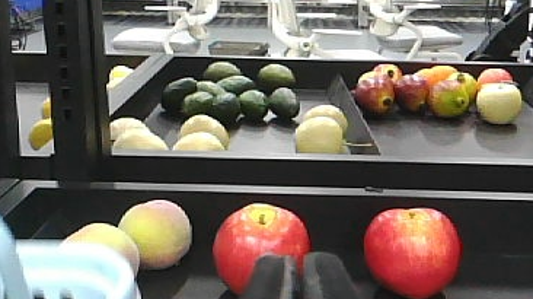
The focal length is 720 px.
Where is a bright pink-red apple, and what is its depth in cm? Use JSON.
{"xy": [411, 244], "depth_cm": 70.3}
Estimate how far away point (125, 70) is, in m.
1.531
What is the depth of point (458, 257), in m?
0.729
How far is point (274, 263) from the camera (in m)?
0.111
